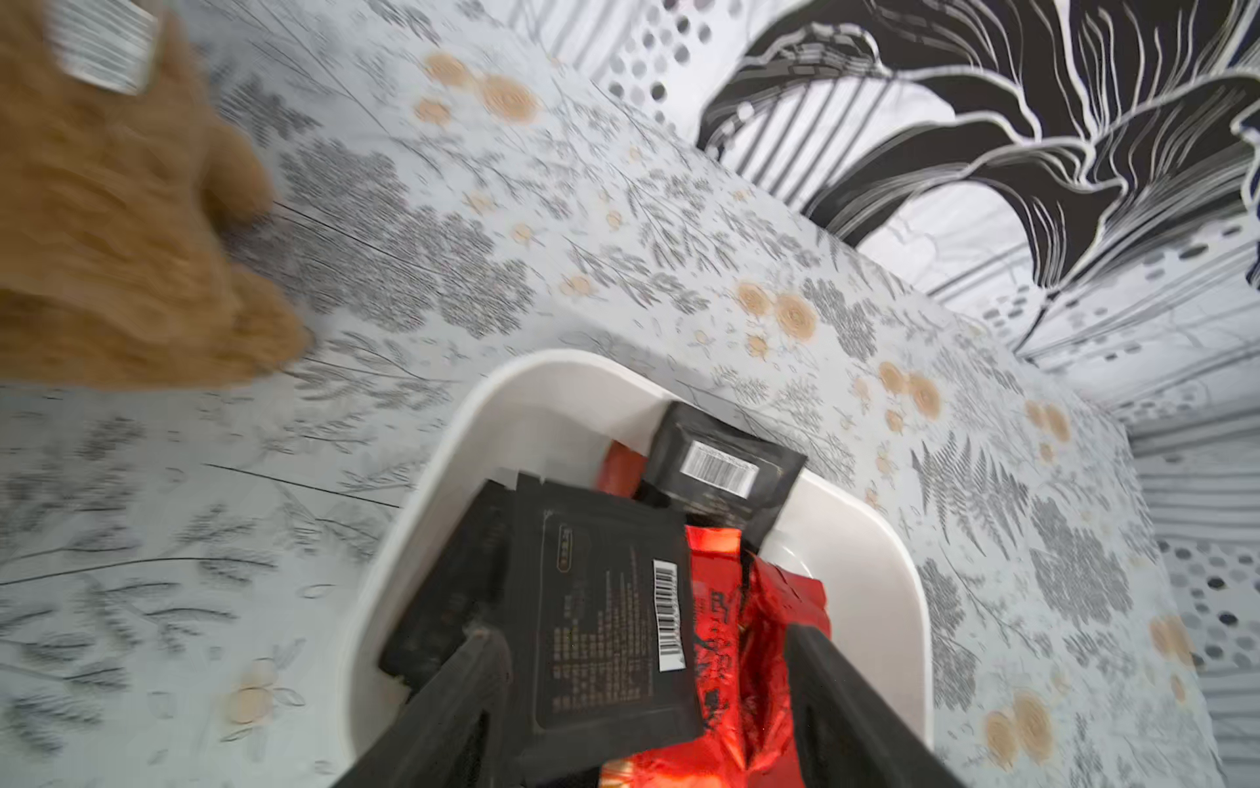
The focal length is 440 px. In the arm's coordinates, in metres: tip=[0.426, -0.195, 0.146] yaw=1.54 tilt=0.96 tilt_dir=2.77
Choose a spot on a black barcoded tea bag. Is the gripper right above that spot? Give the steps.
Black barcoded tea bag: at (599, 613)
Spot straight below the gripper: (560, 634)
Error right in the image ~ 0.015 m
Error up in the image ~ 0.005 m
Image right, in the arm's axes = (cos(yaw), sin(yaw)) = (cos(1.54), sin(1.54)) = (0.031, 1.000)
Image up, in the arm's axes = (-sin(yaw), cos(yaw)) = (-1.000, 0.031)
Move = error right * image right + error up * image up = 0.015 * (0.031, 1.000) + 0.005 * (-1.000, 0.031) = (-0.005, 0.015) m
New position = tip + move = (0.426, -0.195) + (-0.005, 0.015) = (0.421, -0.180) m
Distance to move = sqrt((-0.005)**2 + 0.015**2) = 0.016 m
Lined up (within 0.02 m)? 0.016 < 0.02, so yes
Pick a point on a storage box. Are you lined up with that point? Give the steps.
Storage box: at (539, 372)
Spot straight below the gripper: (560, 634)
Error right in the image ~ -0.012 m
Error up in the image ~ 0.092 m
Image right, in the arm's axes = (cos(yaw), sin(yaw)) = (cos(1.54), sin(1.54)) = (0.031, 1.000)
Image up, in the arm's axes = (-sin(yaw), cos(yaw)) = (-1.000, 0.031)
Move = error right * image right + error up * image up = -0.012 * (0.031, 1.000) + 0.092 * (-1.000, 0.031) = (-0.092, -0.009) m
New position = tip + move = (0.426, -0.195) + (-0.092, -0.009) = (0.334, -0.204) m
Distance to move = sqrt((-0.092)**2 + (-0.009)**2) = 0.092 m
Lined up (within 0.02 m)? 0.092 >= 0.02, so no
